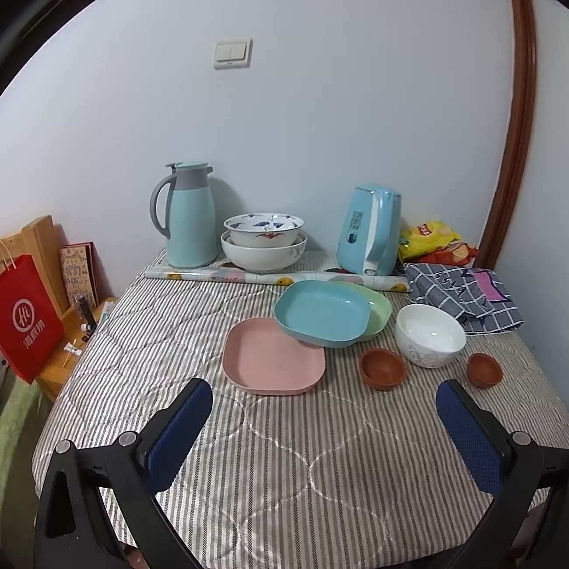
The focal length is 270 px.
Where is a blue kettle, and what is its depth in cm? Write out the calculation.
Location: (367, 250)
Edges: (342, 226), (398, 233)
Span in the image = √((398 - 342)² + (233 - 226)²) = 56 px
True span ≈ 12.8 cm
Depth = focal length · true span / span in the image = 270 · 12.8 / 56 = 61.7 cm
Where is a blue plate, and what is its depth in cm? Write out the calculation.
Location: (320, 313)
Edges: (277, 301), (366, 325)
Span in the image = √((366 - 277)² + (325 - 301)²) = 92 px
True span ≈ 14.3 cm
Depth = focal length · true span / span in the image = 270 · 14.3 / 92 = 42.0 cm
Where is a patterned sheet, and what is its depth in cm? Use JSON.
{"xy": [345, 473], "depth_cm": 26.0}
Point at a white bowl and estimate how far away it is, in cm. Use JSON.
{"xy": [430, 336], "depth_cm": 44.2}
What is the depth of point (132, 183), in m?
0.533
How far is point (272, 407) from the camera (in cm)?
32.3
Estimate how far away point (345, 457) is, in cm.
27.7
